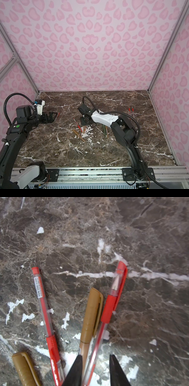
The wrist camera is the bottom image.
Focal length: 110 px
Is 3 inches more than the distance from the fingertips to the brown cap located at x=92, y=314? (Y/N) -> Y
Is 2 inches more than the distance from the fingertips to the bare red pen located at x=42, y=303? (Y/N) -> N
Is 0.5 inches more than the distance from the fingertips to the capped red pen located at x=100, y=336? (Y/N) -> N
